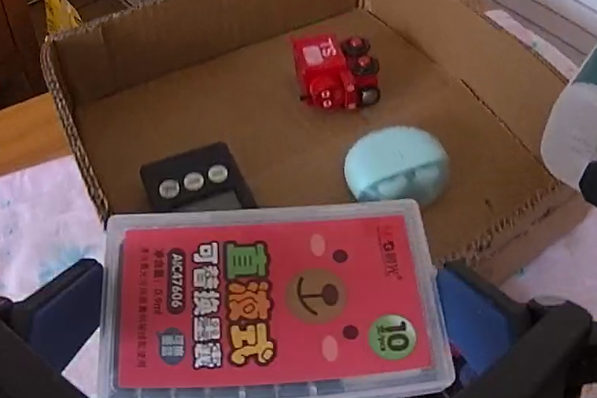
Compute the real length of the red label. Answer in m. A rough figure will do. Just the number.

0.07

the red toy train, width
Answer in m. A rough figure will do. Just the number.

0.05

